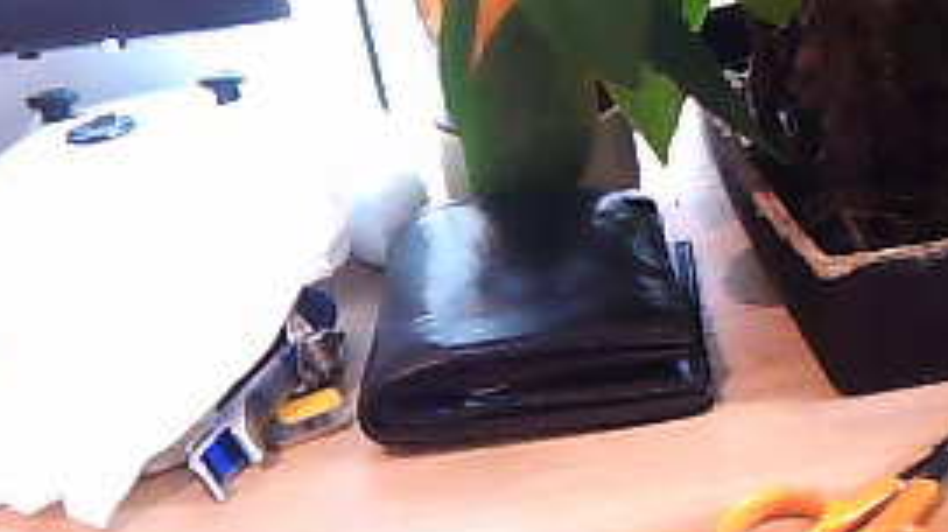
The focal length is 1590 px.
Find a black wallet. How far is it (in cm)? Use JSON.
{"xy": [543, 330], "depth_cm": 42.4}
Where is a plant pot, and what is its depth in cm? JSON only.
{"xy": [893, 316], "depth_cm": 41.2}
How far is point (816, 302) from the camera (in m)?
0.41
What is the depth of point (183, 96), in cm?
54.5
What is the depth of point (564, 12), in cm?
38.5
